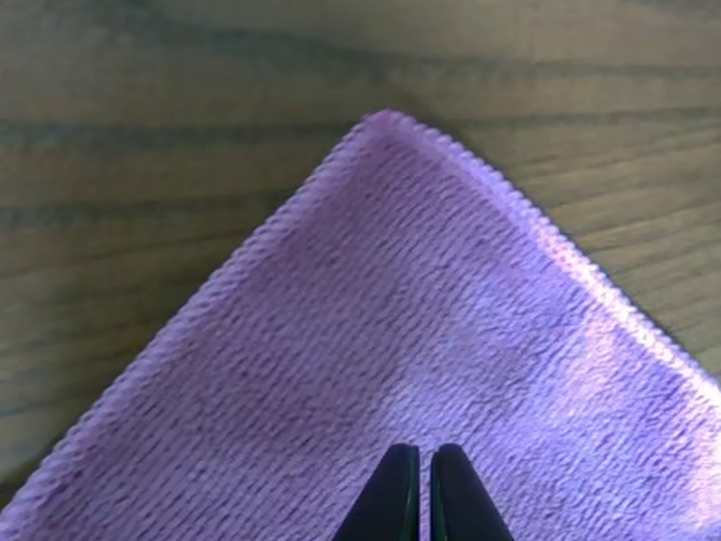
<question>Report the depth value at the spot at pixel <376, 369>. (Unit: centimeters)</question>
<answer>About 11.9 cm</answer>
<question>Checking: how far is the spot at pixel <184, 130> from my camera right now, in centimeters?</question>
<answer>About 12.0 cm</answer>
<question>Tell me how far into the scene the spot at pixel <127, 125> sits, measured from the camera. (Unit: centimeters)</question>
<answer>About 11.9 cm</answer>
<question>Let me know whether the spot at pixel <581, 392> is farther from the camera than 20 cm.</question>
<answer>No</answer>
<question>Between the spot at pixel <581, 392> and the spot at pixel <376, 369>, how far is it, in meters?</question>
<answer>About 0.047 m</answer>
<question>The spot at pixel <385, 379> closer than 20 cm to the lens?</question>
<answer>Yes</answer>
